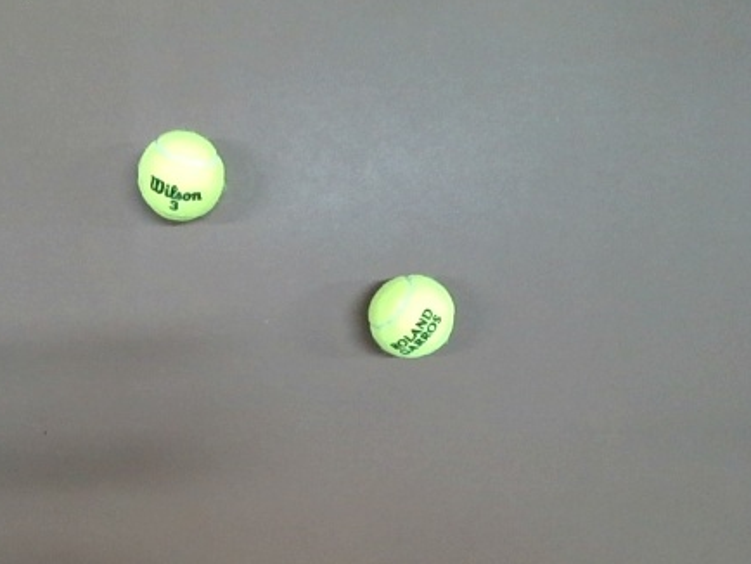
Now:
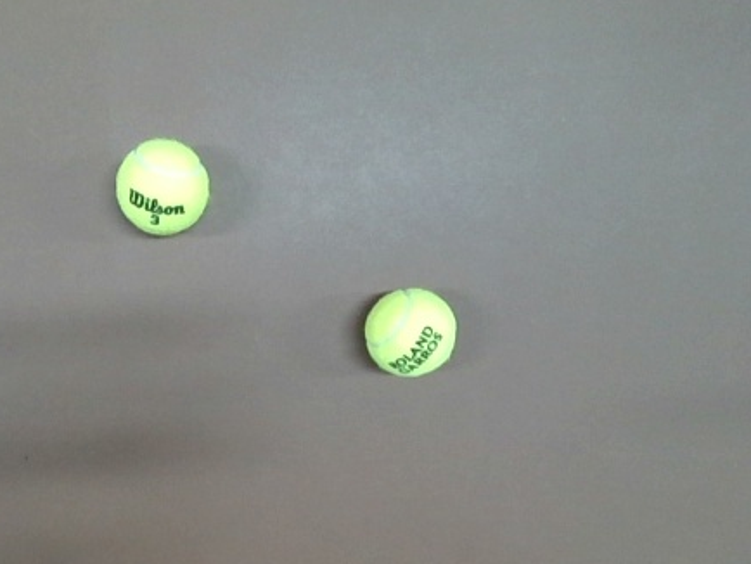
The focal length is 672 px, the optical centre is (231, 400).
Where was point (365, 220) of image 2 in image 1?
[370, 211]
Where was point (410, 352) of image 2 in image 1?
[411, 333]
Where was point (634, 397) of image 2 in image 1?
[622, 382]
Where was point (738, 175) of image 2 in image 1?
[719, 174]
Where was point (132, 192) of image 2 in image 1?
[153, 179]
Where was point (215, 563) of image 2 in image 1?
[222, 535]
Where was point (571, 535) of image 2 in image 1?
[562, 514]
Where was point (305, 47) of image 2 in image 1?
[316, 48]
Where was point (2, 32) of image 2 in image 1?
[34, 29]
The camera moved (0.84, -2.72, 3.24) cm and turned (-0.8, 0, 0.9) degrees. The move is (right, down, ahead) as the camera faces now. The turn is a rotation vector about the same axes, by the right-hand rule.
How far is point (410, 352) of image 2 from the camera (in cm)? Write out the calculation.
In image 1: (411, 333)
Lens distortion: small
Corrected for the turn = (411, 333) rotated by (0.8, 0, -0.9) degrees = (410, 321)
Parallax in y = 321 - 352 = -31 px
Pixels from centre = 321 - 400 = -79 px
Depth = (focal length * move down - pixels from centre * move ahead) / parallax = (672 * (-2.72) - (-79) * 3.24) / (-31) = (-1827.84 - (-255.96)) / (-31) = -1571.88 / (-31) = 50.7 cm
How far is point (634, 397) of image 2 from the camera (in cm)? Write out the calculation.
In image 1: (622, 382)
Lens distortion: small
Corrected for the turn = (622, 382) rotated by (0.8, 0, -0.9) degrees = (622, 366)
Parallax in y = 366 - 397 = -31 px
Pixels from centre = 366 - 400 = -34 px
Depth = (focal length * move down - pixels from centre * move ahead) / parallax = (672 * (-2.72) - (-34) * 3.24) / (-31) = (-1827.84 - (-110.16)) / (-31) = -1717.68 / (-31) = 55.4 cm
